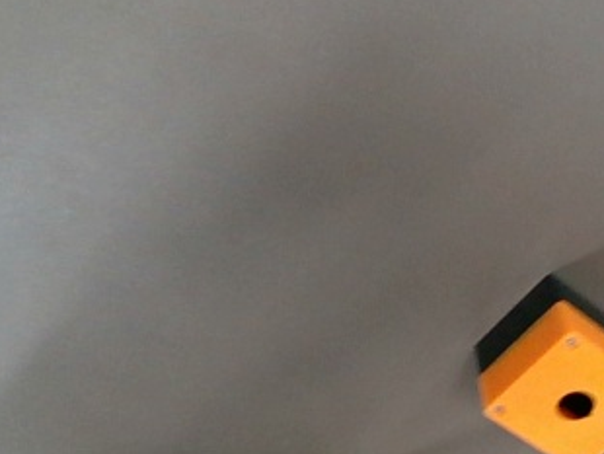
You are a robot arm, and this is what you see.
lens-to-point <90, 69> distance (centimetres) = 41
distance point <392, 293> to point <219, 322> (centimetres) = 11
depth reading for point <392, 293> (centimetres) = 45
